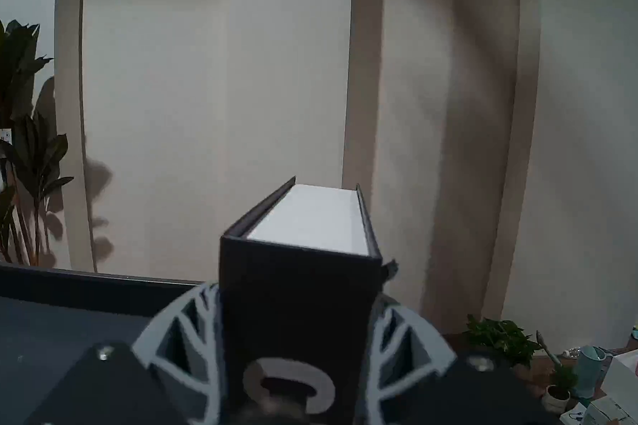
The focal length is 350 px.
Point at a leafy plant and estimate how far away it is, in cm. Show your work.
Position in the image: (499, 335)
Edges: (467, 319), (532, 354)
Apparent size = sqrt((532 - 467)**2 + (354 - 319)**2) = 74 px
Real size ~ 30.6 cm
Depth = focal length * real size / apparent size = 350 * 30.6 / 74 = 144.7 cm
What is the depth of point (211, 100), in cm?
159.4
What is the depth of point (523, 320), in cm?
152.0
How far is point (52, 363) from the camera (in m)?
0.343
